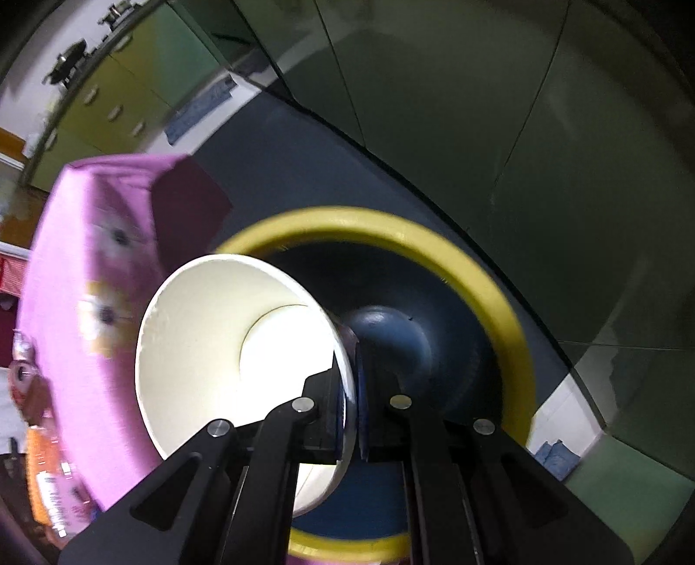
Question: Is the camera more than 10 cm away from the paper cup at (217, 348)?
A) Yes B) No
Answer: A

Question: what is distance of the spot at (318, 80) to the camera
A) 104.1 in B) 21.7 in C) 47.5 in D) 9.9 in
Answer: B

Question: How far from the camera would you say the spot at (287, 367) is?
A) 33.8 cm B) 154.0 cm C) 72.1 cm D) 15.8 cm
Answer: D

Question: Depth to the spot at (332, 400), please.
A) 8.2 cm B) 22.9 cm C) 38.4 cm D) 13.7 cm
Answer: A

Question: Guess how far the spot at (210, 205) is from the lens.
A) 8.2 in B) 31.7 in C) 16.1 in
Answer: C

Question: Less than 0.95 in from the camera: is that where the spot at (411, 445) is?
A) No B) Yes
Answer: A

